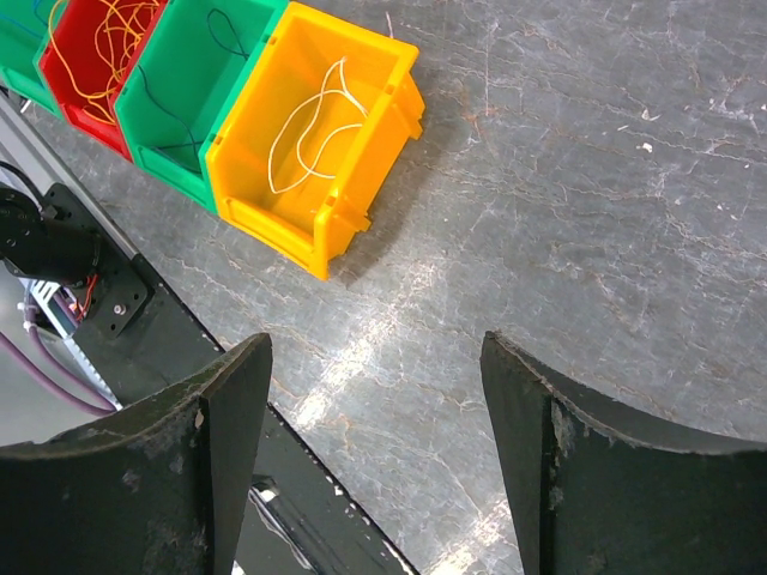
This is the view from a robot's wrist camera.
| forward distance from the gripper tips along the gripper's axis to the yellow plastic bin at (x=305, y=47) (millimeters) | 312 |
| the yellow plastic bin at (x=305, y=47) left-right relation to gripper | left |
